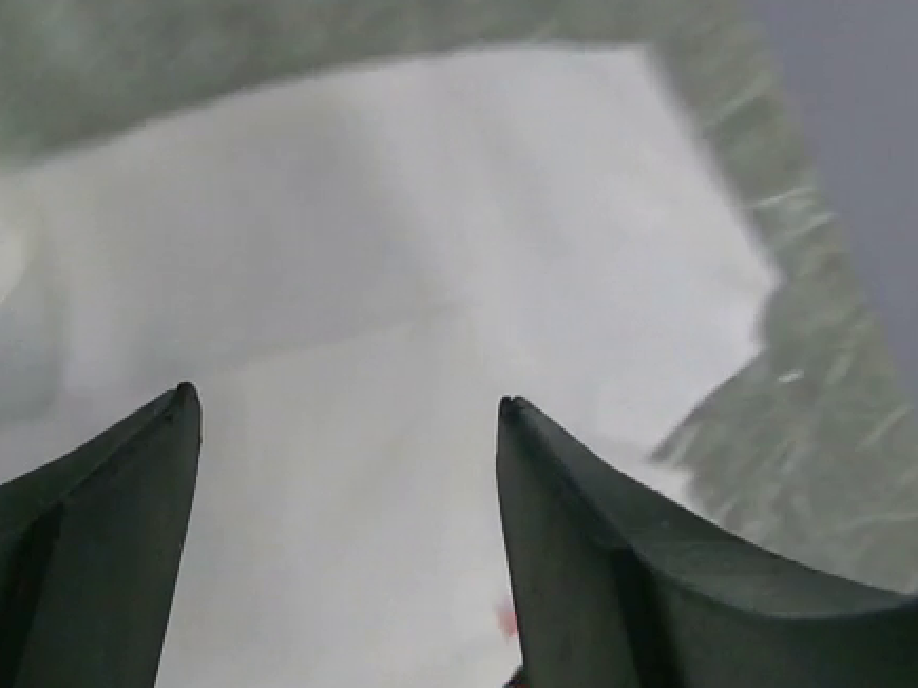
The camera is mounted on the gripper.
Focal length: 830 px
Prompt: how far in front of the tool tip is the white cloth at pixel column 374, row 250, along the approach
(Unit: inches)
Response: 6.2

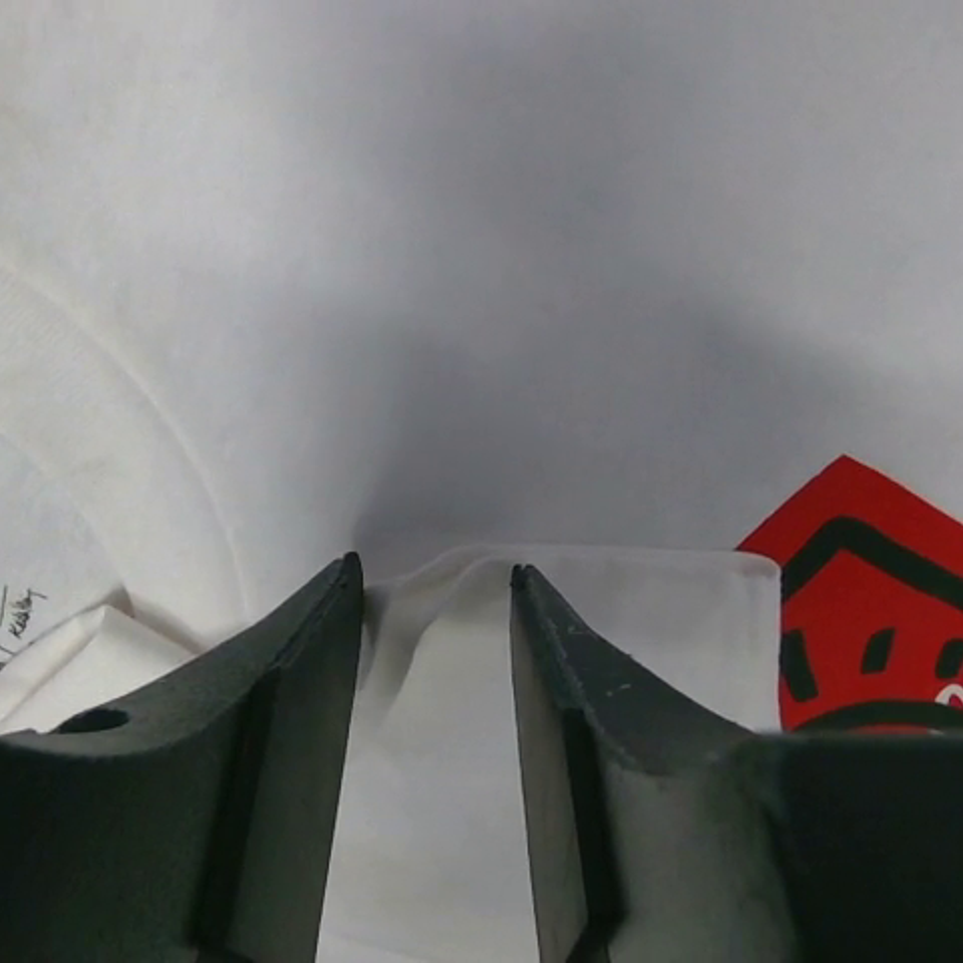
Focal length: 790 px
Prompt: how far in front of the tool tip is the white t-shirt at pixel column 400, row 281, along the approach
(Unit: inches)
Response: 1.1

